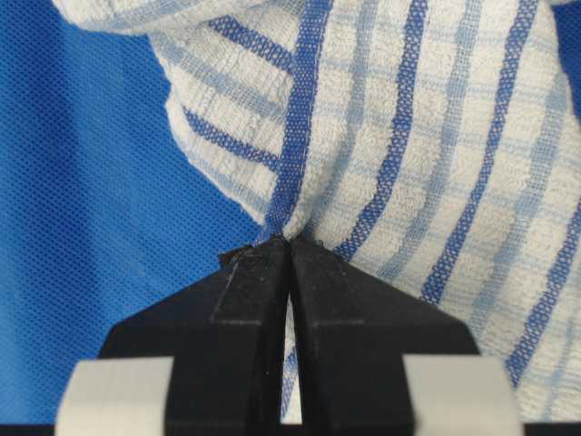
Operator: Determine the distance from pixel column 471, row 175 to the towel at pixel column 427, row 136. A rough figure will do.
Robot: 16 millimetres
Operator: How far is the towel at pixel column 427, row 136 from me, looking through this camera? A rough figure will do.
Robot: 163 millimetres
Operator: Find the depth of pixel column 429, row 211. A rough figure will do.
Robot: 164 millimetres
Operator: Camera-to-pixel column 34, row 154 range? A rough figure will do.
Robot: 178 millimetres
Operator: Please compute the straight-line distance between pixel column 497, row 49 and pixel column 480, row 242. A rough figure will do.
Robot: 53 millimetres
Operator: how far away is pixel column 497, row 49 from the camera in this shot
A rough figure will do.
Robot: 160 millimetres
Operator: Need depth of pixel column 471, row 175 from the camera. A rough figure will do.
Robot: 163 millimetres
